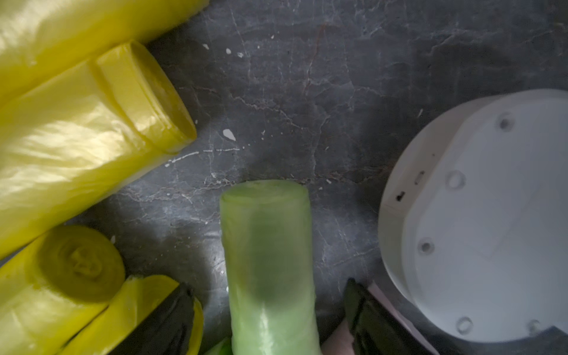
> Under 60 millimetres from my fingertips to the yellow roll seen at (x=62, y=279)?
No.
